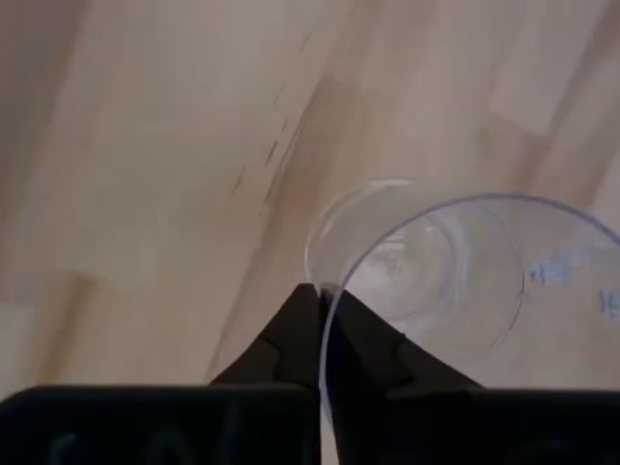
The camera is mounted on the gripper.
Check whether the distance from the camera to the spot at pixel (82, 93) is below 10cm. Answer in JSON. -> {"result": false}
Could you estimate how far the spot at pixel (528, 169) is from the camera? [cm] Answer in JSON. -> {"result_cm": 25.8}
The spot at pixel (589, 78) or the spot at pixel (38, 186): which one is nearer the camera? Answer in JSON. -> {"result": "spot at pixel (38, 186)"}
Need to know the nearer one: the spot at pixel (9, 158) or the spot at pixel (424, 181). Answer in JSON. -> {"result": "spot at pixel (9, 158)"}
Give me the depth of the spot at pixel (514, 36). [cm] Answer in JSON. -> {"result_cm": 24.1}
